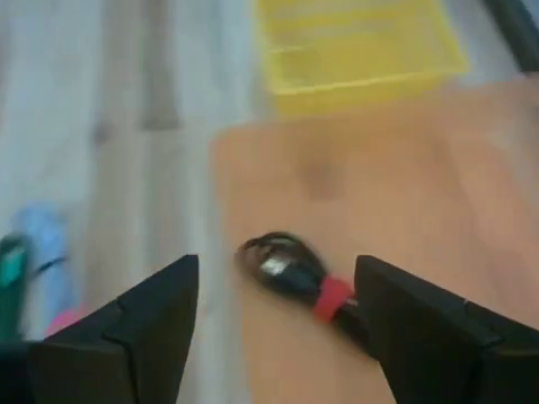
How far ahead, along the approach direction, is the red strap from the gripper fingers (mm)?
109 millimeters

State the lateral offset of the red strap with respect to the gripper tips. Report lengths in mm.
right: 49 millimeters

